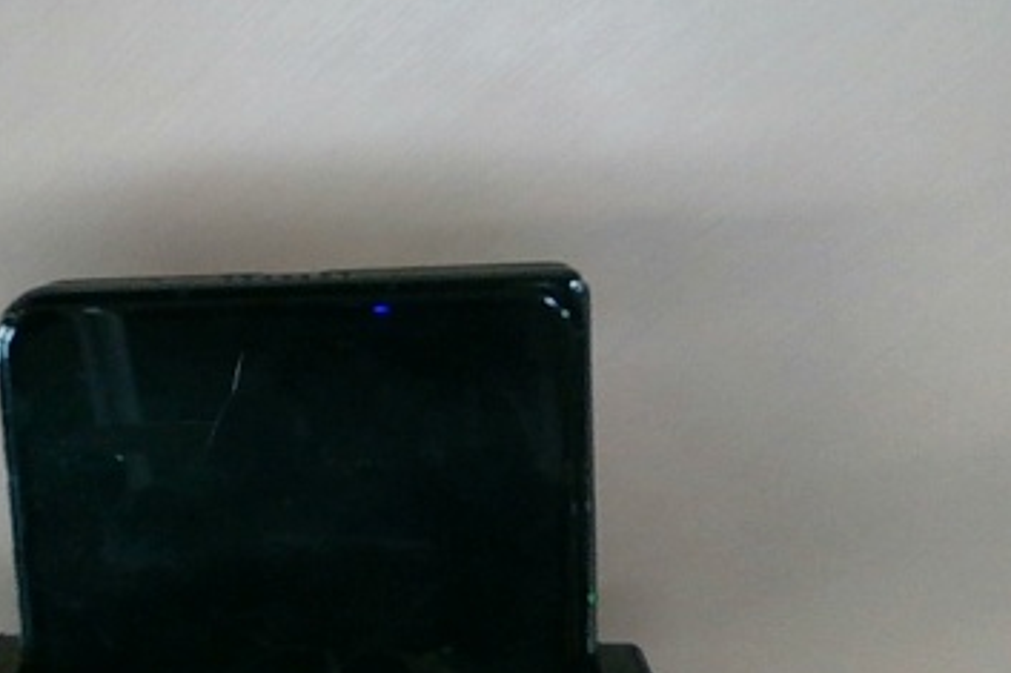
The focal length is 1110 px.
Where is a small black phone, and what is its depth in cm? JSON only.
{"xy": [305, 494], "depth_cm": 13.2}
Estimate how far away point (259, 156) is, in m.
0.191
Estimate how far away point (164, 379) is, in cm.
13.0
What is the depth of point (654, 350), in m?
0.195
